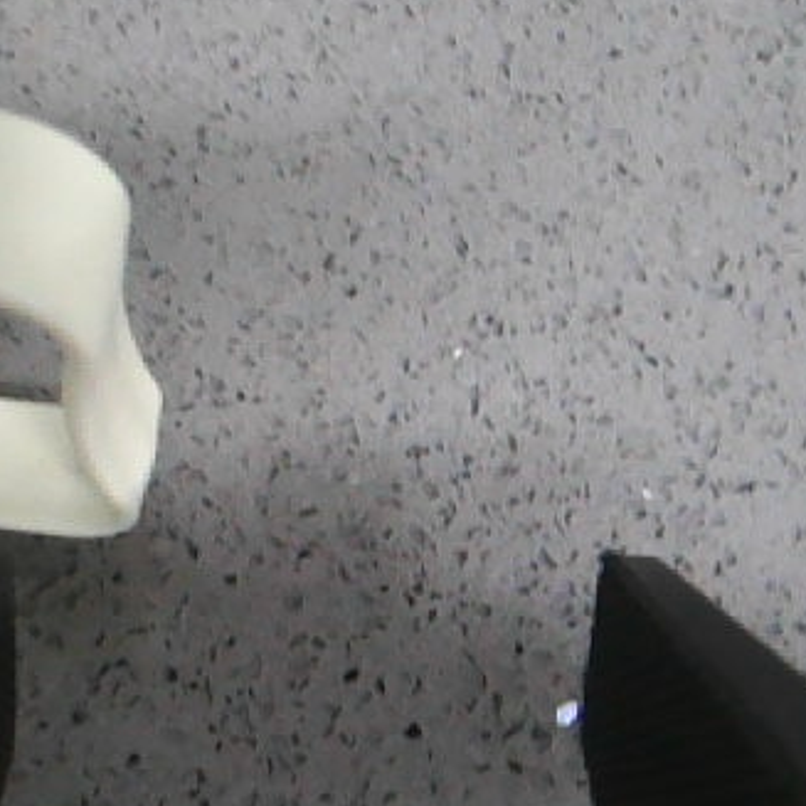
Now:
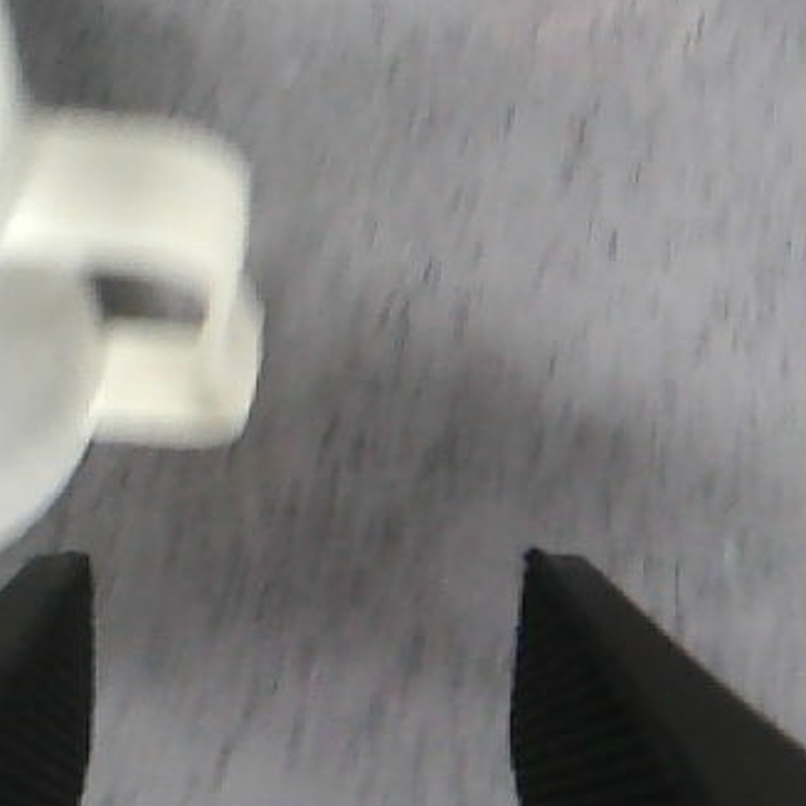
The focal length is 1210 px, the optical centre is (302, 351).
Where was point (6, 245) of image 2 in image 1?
moved
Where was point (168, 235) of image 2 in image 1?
moved
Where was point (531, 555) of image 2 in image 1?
on the gripper
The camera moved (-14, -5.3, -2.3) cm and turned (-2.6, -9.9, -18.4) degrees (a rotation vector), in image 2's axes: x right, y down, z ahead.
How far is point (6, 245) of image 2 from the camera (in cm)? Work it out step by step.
Same point in image 1: it moved, so can't triangulate
Depth ≈ 14.7 cm
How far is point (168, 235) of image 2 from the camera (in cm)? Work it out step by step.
Same point in image 1: it moved, so can't triangulate
Depth ≈ 15.2 cm
